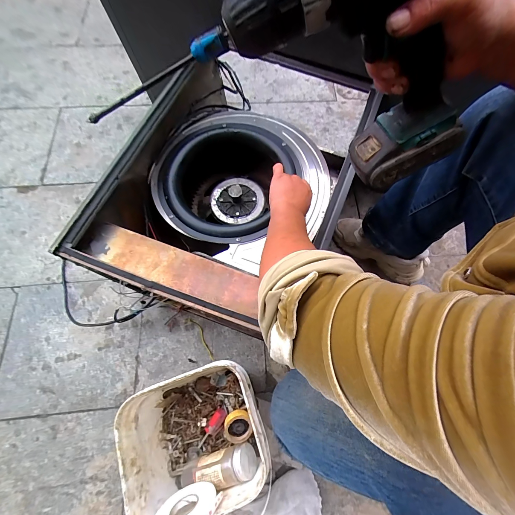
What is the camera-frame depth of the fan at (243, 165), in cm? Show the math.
Edge pixels: (150, 177), (330, 177)
Real span across the line of sight ≈ 40.8 cm
Span in the image = 330 - 150 = 180 px
Focal length ≈ 260 px
Distance = focal length * real span / span in the image = 260 * 40.8 / 180 = 58.9 cm
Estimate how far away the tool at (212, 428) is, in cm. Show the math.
Edge pixels: (223, 407), (199, 449)
Real span across the line of sight ≈ 9.0 cm
Span in the image = sqrt((223 - 199)^2 + (449 - 407)^2) = 48 px
Distance = focal length * real span / span in the image = 260 * 9.0 / 48 = 48.8 cm
